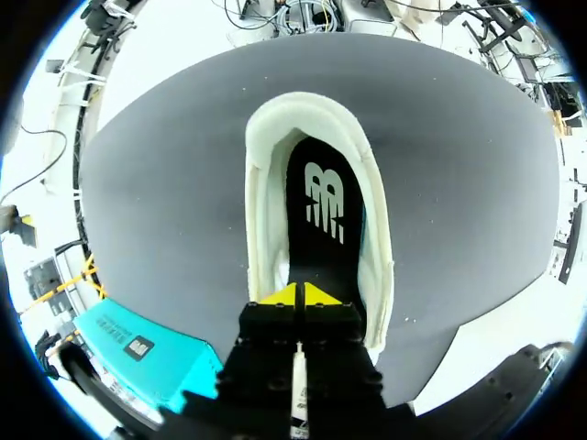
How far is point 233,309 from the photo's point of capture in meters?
0.218

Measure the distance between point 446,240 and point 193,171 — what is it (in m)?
0.296

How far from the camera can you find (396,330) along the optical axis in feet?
0.649

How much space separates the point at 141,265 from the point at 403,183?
0.381m

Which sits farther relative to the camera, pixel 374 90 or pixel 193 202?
pixel 193 202

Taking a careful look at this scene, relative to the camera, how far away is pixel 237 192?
0.618 ft

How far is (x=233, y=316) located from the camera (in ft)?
0.724

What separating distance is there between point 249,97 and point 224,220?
133 mm

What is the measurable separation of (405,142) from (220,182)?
192 millimetres

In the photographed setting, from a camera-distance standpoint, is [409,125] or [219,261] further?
[219,261]

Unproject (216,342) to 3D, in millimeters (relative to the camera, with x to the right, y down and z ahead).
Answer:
(-129, 202, 239)

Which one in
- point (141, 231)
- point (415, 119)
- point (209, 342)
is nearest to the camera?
point (415, 119)

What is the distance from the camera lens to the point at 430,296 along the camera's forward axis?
0.602 ft

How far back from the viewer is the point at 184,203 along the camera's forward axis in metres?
0.199

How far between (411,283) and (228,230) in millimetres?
213

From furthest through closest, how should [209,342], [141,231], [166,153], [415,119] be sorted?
[209,342] > [141,231] > [166,153] > [415,119]

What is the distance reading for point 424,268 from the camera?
0.585 ft

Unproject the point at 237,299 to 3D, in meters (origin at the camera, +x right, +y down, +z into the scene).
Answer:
(-0.075, 0.103, 0.214)

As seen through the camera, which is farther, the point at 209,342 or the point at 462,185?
the point at 209,342

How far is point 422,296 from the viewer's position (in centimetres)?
18.5

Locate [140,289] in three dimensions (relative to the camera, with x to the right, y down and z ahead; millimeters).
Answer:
(-287, 135, 246)

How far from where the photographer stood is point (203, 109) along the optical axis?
0.579ft

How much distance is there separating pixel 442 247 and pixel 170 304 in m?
0.391
